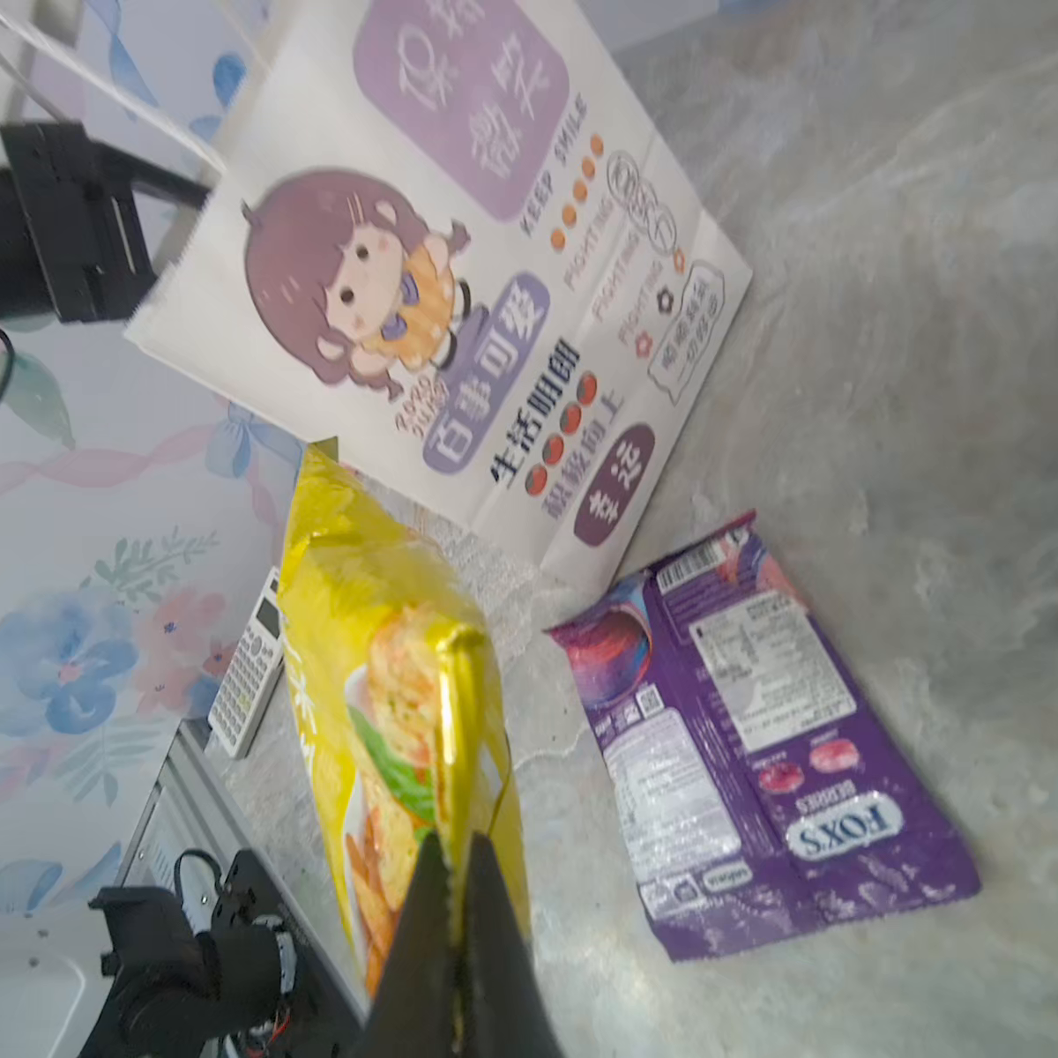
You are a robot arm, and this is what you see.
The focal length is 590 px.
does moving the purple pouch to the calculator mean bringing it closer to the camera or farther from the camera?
farther
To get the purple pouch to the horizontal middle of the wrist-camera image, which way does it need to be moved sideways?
left
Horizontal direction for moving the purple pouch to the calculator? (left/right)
left
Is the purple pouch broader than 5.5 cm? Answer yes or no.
yes
